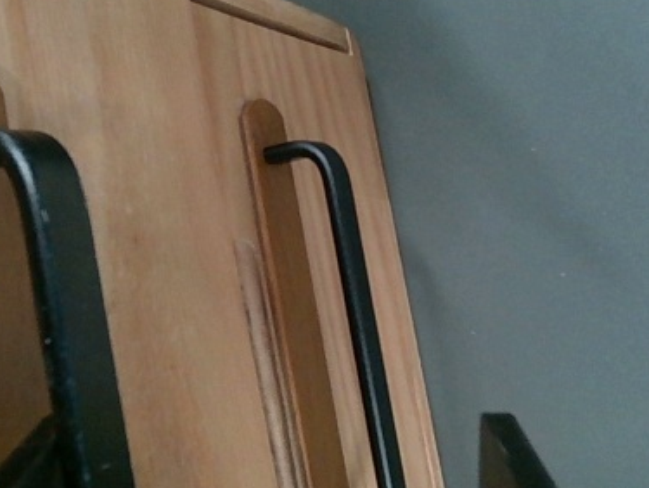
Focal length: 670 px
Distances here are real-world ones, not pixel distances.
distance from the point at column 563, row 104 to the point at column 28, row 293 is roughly 29 cm
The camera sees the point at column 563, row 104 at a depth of 35 cm.
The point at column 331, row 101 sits 34 cm from the camera.
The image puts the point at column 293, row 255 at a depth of 28 cm.
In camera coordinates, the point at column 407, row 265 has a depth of 40 cm.
